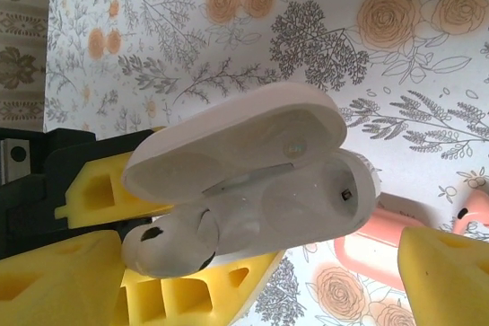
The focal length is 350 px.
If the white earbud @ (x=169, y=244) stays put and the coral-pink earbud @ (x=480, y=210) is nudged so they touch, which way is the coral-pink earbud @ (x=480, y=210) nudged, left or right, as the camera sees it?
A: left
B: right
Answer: A: left
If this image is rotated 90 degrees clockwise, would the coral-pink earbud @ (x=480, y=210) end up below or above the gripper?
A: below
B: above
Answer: A: below
